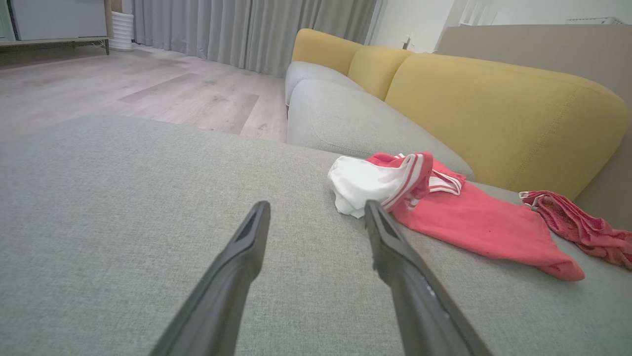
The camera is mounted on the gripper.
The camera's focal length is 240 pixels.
From the white sleeve located at (361, 185), how far is the spot at (425, 112)? Measure in inches. Roughly is fine. 42
From the spot at (196, 205), how far is the spot at (224, 18)? Measure in inches. Roughly is fine. 147
From the spot at (56, 83), how far is the spot at (508, 277)? Measure in inches. Roughly is fine. 86
From the spot at (560, 310), how far is the spot at (71, 275)? Measure in inches. Roughly is fine. 17
How far does the camera sit from the spot at (224, 18)? Measure in inches. Roughly is fine. 120
Please report the distance between the lens and the white sleeve located at (361, 185). Measure in inches. Roughly is fine. 10
Quick sanity check: the spot at (56, 83) more than 30 inches out from the camera? (Y/N) Y
